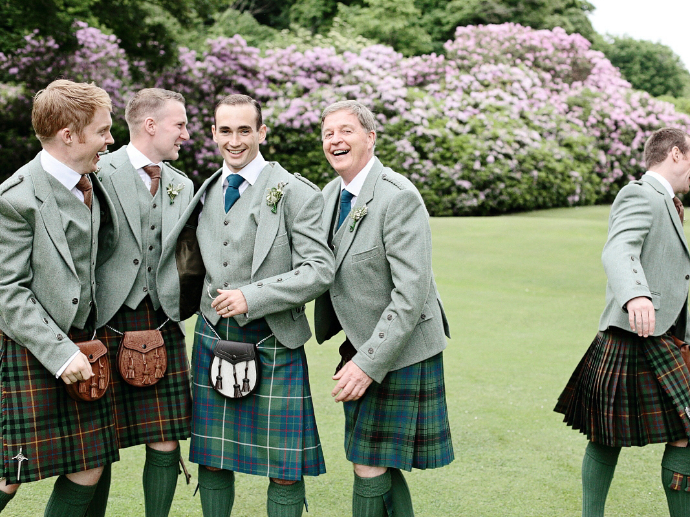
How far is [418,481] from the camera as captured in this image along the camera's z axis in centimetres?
372

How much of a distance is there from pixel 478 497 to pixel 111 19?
14.7 metres

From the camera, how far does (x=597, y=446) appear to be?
3135mm

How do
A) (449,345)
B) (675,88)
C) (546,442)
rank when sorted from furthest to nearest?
(675,88)
(449,345)
(546,442)

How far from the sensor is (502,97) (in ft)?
59.9

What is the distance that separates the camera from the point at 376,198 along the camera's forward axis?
2.76 m

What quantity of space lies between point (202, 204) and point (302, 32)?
1783 centimetres

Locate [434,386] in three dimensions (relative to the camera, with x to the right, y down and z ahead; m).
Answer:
(0.35, 0.50, 2.83)

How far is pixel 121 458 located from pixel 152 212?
1.67m

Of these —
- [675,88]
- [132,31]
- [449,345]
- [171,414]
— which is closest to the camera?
[171,414]

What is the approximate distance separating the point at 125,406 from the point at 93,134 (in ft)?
3.64

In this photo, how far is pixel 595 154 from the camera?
19.7 m

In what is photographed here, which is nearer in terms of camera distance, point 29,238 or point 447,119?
point 29,238

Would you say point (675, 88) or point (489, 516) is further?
point (675, 88)

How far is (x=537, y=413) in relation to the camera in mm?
4706

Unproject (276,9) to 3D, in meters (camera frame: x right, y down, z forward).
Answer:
(-2.98, -10.87, 31.58)

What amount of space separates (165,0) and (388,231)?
13859 mm

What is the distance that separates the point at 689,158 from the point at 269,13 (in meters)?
30.0

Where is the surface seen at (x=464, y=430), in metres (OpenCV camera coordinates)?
(0.73, 1.05, 4.39)

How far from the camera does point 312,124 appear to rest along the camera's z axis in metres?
17.7

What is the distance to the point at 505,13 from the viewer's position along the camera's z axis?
2912 cm

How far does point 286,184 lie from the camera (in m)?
2.84

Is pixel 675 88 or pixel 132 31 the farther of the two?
pixel 675 88
